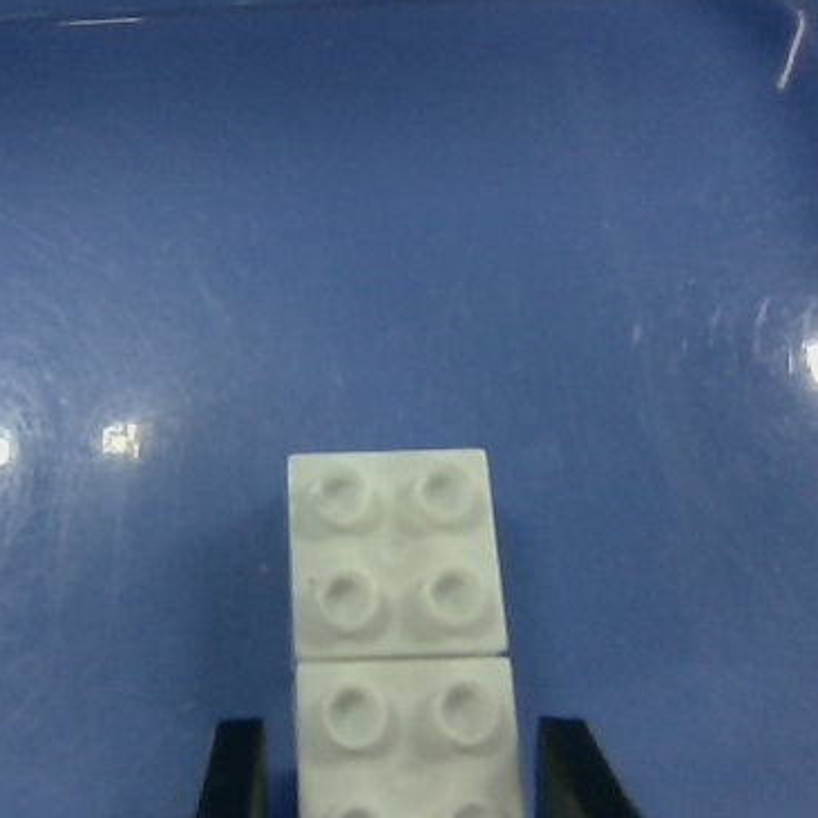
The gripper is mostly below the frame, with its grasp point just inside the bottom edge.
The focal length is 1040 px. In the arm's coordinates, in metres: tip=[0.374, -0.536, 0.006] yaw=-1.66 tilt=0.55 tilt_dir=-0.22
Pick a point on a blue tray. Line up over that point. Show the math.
Blue tray: at (7, 271)
Spot straight below the gripper: (400, 781)
Offset right in the image ~ -0.070 m
Offset up in the image ~ 0.091 m
Image right, in the arm's axes = (cos(yaw), sin(yaw)) = (cos(-1.66), sin(-1.66)) = (-0.089, -0.996)
Image up, in the arm's axes = (-sin(yaw), cos(yaw)) = (0.996, -0.089)
Move = offset right * image right + offset up * image up = -0.070 * (-0.089, -0.996) + 0.091 * (0.996, -0.089) = (0.097, 0.062) m
Goal = tip + move = (0.374, -0.536) + (0.097, 0.062) = (0.471, -0.474) m
Length of the move = sqrt(0.097**2 + 0.062**2) = 0.115 m
Lined up before moving (within 0.02 m)? 0.115 >= 0.02, so no
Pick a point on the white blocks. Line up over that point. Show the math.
White blocks: at (398, 609)
Spot straight below the gripper: (400, 781)
Offset right in the image ~ -0.002 m
Offset up in the image ~ 0.022 m
Image right, in the arm's axes = (cos(yaw), sin(yaw)) = (cos(-1.66), sin(-1.66)) = (-0.089, -0.996)
Image up, in the arm's axes = (-sin(yaw), cos(yaw)) = (0.996, -0.089)
Move = offset right * image right + offset up * image up = -0.002 * (-0.089, -0.996) + 0.022 * (0.996, -0.089) = (0.022, 0.000) m
Goal = tip + move = (0.374, -0.536) + (0.022, 0.000) = (0.396, -0.536) m
Length of the move = sqrt(0.022**2 + 0.000**2) = 0.022 m
Lined up before moving (within 0.02 m)? 0.022 >= 0.02, so no
